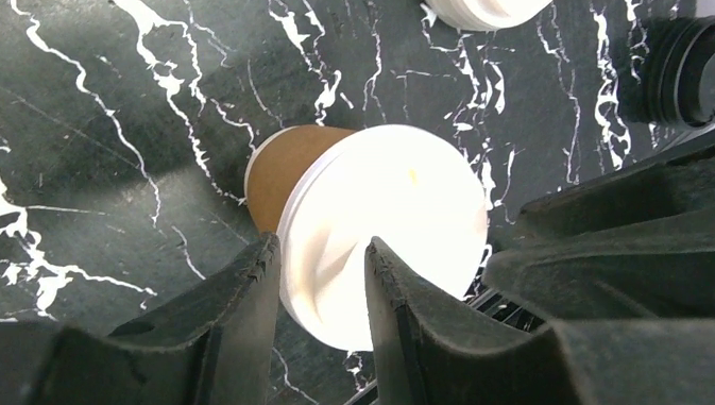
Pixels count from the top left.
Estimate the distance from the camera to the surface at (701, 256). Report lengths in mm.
117
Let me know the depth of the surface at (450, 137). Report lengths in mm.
299
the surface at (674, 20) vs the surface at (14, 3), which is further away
surface at (674, 20)
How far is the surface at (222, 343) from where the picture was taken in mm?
70
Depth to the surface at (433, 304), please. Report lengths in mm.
89
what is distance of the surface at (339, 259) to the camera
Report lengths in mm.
154
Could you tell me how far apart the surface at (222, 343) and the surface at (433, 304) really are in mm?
40
